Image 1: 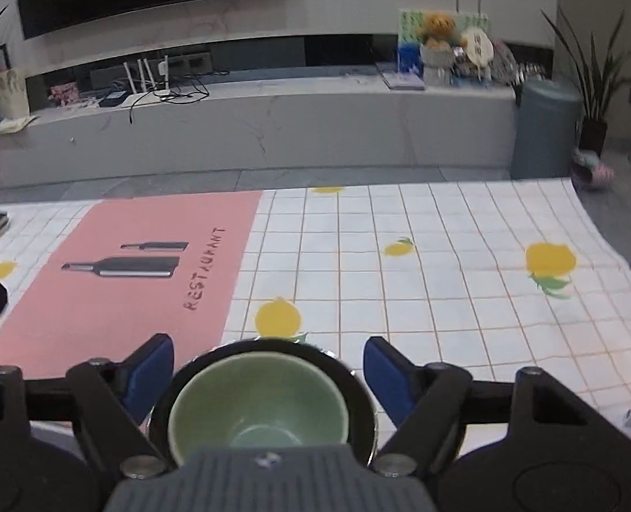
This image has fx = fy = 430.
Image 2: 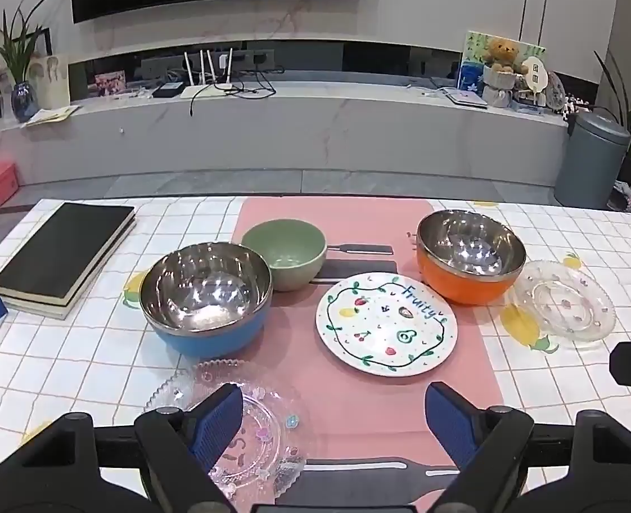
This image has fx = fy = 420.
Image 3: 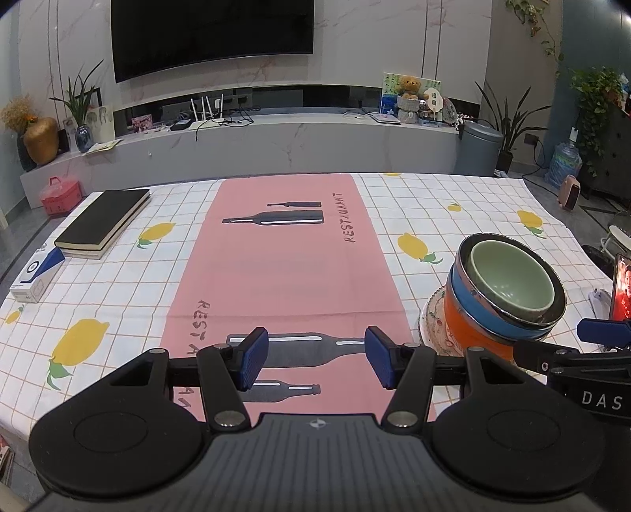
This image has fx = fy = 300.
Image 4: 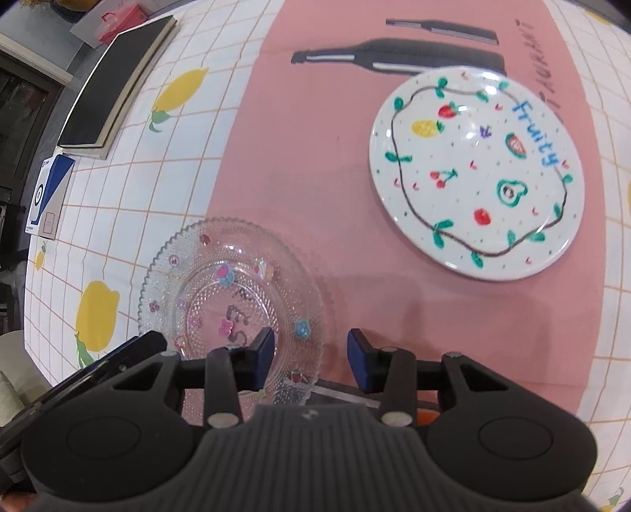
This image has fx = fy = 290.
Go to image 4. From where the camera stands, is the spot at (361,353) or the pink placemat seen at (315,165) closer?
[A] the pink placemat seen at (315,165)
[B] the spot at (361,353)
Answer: B
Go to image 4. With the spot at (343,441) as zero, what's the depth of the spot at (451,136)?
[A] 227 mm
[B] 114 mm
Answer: B
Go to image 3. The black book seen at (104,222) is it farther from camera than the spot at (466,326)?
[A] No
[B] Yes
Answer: B
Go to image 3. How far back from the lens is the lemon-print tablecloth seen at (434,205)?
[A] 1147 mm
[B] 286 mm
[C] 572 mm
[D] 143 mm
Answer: C
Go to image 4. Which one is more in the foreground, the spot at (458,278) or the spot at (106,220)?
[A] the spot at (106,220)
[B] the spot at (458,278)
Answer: B
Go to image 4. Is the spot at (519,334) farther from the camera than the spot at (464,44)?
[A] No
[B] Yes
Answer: A
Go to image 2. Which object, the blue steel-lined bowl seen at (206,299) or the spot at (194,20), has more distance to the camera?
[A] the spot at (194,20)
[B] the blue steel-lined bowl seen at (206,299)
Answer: A
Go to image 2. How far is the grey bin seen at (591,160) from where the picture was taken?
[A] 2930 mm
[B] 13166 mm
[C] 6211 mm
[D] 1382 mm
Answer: D
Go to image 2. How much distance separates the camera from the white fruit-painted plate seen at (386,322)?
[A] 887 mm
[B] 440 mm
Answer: B
